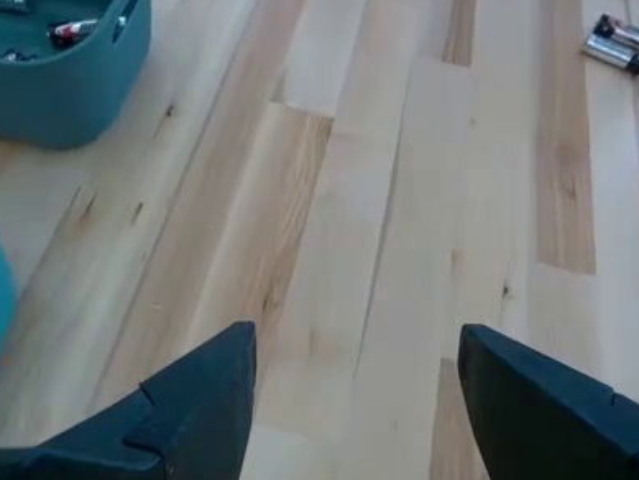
1. Range to the point at (x=572, y=61) in centimetres?
42.2 cm
2. From this vantage point, how far off is the point at (x=606, y=268) in centimetres?
32.6 cm
3. Need the farther of the point at (x=209, y=452) and the point at (x=427, y=260) from the camera.
the point at (x=427, y=260)
4. What's the camera's distance to the point at (x=608, y=311) in centimetres?
31.1 cm
5. Tell me if the point at (x=334, y=152) is nearer to the camera than 50 cm. Return a boolean.
true
6. What distance separates the point at (x=188, y=388) from the camera in centimetres?
7.5 cm
